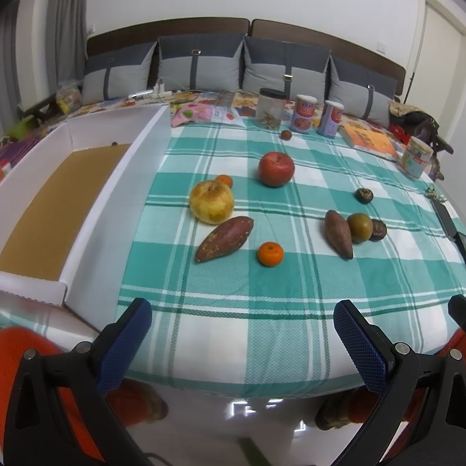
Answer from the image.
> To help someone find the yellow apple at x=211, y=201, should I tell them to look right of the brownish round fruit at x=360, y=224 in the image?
No
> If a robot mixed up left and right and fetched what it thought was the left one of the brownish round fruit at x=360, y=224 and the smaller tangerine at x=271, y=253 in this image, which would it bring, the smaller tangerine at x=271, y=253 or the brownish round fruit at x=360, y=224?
The brownish round fruit
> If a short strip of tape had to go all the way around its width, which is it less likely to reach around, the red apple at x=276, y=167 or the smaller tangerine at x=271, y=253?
The red apple
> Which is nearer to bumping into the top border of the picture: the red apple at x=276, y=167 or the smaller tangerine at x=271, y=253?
The red apple
